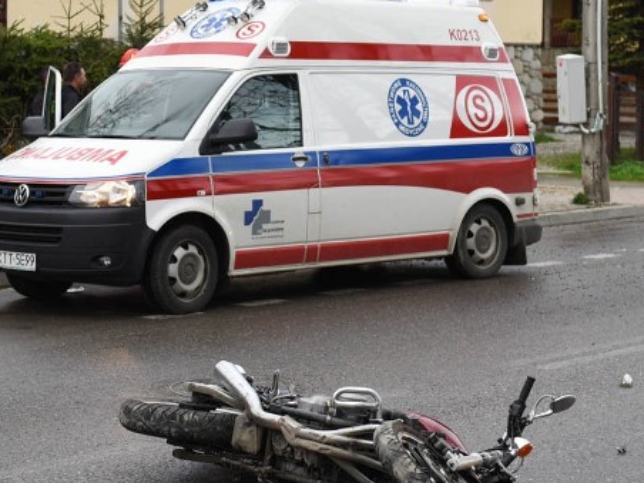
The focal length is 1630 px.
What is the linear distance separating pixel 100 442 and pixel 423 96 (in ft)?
22.4

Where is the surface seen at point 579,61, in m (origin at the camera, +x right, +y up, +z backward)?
(3.33, 2.33, -20.99)

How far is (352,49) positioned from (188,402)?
6.88 meters

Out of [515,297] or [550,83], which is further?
[550,83]

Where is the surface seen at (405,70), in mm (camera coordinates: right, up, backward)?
(723, 1483, -14092)

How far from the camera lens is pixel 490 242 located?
588 inches

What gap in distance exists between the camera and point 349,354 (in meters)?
10.7

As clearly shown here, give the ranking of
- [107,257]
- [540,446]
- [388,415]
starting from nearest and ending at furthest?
[388,415]
[540,446]
[107,257]

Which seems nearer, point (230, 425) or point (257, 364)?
point (230, 425)

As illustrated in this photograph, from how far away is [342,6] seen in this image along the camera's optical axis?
1382 cm

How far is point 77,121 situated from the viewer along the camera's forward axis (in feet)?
44.5

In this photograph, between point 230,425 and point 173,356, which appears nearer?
point 230,425

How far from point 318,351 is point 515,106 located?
509cm

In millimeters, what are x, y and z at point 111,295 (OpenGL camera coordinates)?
(-1761, -453, -13735)

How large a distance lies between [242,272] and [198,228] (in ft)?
1.85

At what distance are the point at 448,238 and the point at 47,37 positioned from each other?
6.05m

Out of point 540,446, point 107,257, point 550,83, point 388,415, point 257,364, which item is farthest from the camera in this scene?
point 550,83

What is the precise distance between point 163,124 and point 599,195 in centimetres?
1031

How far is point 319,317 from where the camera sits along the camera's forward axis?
12.4 metres

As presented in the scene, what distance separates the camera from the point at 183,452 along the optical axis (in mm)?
7303

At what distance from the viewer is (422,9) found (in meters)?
14.5

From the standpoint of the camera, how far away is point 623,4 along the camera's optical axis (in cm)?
2989

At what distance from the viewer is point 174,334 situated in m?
11.5
